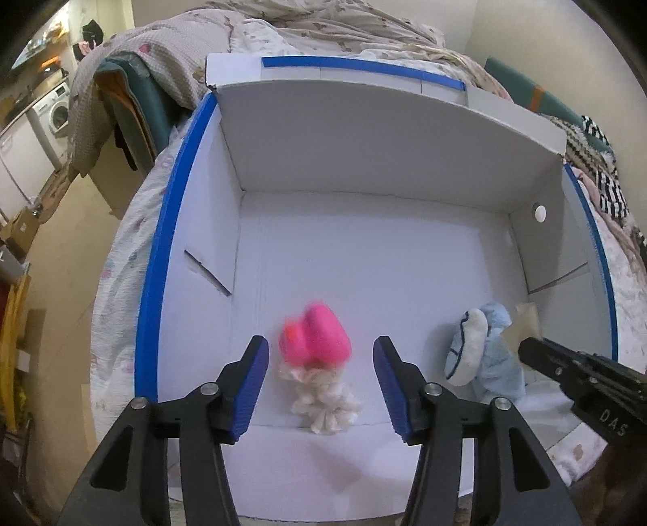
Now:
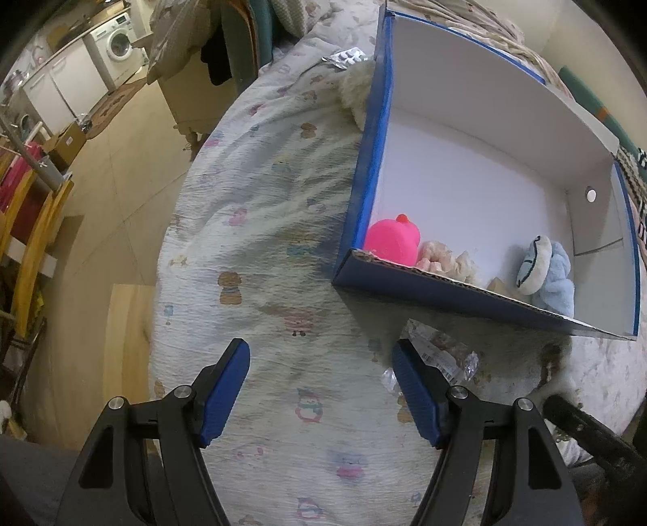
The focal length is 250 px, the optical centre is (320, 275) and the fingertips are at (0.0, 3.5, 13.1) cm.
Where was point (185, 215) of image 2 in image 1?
[98, 355]
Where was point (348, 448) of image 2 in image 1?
out of view
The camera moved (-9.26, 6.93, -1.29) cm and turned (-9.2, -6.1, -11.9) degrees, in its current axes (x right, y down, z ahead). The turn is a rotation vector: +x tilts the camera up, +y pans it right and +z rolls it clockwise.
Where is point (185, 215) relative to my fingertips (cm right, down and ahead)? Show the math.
Same point in image 1: (98, 355)
Lens distortion: too large to triangulate
Depth by eye ≈ 22.5 cm
Right of the camera ≈ -14.0 cm
Down from the camera ≈ -6.2 cm
Offset = (right, down, depth) - fingertips = (-14.0, -6.2, 22.5) - (0.0, 3.5, 13.1) = (-14.0, -9.7, 9.4) cm
Between the fingers? no
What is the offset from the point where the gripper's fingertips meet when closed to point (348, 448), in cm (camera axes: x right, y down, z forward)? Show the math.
Same point in image 1: out of view, so can't triangulate
Depth by eye ≈ 15.4 cm
Right of the camera ≈ 2.1 cm
Down from the camera ≈ 13.0 cm
Offset = (right, down, depth) - fingertips = (2.1, 13.0, 15.4) - (0.0, 3.5, 13.1) = (2.1, 9.5, 2.3) cm
Between the fingers? no
